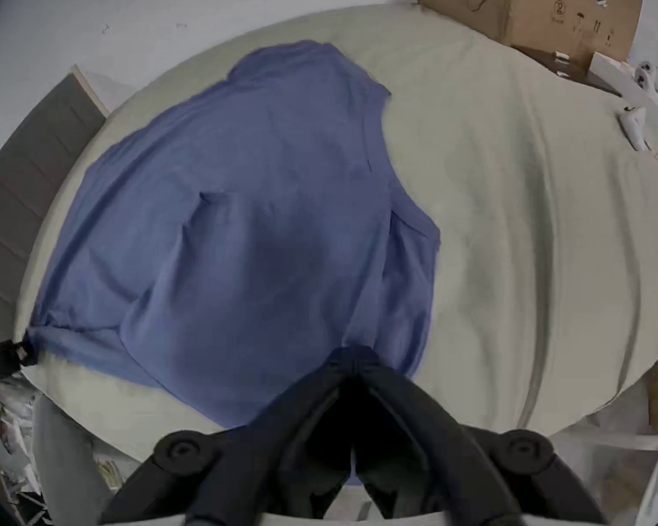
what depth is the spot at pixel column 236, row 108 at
11.4 inches.

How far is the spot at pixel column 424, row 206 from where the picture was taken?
6.4 inches.

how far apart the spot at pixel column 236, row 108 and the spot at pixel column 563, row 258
16.0 inches.

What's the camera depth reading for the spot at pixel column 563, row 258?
4.7 inches.

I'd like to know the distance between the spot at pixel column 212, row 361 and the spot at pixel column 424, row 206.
7.2 inches.

